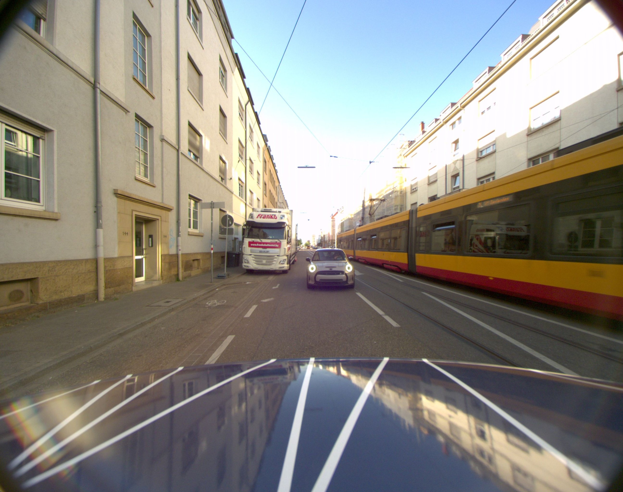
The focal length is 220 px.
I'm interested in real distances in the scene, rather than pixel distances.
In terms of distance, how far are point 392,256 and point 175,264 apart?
34.6 feet

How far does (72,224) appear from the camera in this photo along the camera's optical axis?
5003mm

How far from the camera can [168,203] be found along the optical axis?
338 inches

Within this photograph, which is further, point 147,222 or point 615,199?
point 147,222

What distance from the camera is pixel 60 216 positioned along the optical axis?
476 cm

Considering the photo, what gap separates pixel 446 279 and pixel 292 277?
7.19 meters

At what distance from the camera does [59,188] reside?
15.6 feet

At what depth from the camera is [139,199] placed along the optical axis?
7120 millimetres

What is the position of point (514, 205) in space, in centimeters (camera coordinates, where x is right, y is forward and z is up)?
(482, 523, 102)

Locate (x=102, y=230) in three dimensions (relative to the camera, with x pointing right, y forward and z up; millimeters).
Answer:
(-5538, 5769, 462)

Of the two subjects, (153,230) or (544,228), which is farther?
(153,230)

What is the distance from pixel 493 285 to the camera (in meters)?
5.73

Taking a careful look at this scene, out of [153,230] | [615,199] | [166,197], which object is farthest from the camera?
[166,197]

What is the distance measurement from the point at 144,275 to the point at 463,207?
11014 millimetres

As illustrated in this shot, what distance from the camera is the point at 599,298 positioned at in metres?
3.67

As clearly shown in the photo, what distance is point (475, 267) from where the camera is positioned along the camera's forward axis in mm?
6307

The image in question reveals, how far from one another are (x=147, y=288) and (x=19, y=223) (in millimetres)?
3769

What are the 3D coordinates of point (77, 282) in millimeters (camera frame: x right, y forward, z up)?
(-5458, 5084, -793)

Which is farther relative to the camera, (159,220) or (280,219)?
(280,219)

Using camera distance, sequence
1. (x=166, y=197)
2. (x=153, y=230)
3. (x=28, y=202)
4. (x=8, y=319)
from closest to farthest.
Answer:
(x=8, y=319), (x=28, y=202), (x=153, y=230), (x=166, y=197)

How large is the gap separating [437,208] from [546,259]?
13.3ft

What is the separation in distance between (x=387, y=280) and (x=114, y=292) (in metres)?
9.94

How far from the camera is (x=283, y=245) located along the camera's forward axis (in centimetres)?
1149
